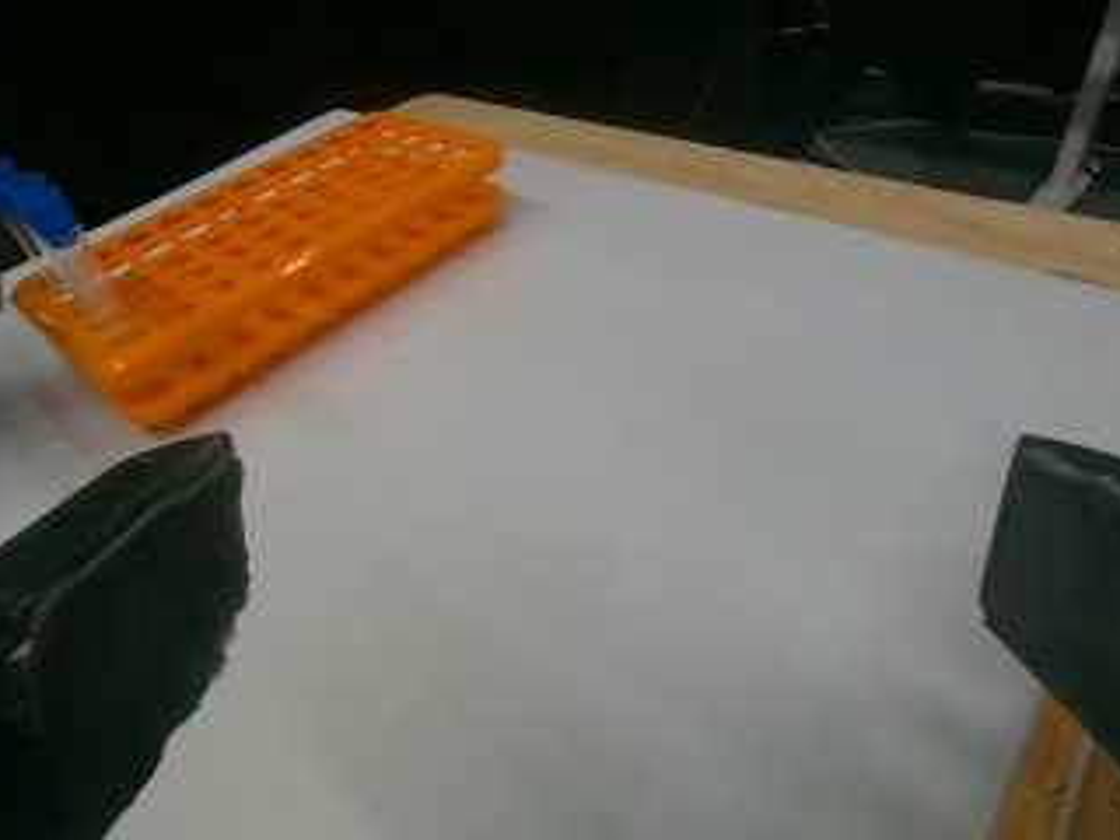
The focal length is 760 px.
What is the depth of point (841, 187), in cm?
47.1
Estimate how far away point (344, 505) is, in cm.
30.3
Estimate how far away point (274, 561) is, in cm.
28.7
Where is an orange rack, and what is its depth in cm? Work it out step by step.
Position in the image: (253, 264)
Endpoints: (74, 365), (495, 144)
Apparent span = sqrt((495 - 74)**2 + (365 - 144)**2) = 475 px
True span ~ 24.0 cm
Distance from the camera = focal length * true span / apparent span = 760 * 24.0 / 475 = 38.4 cm
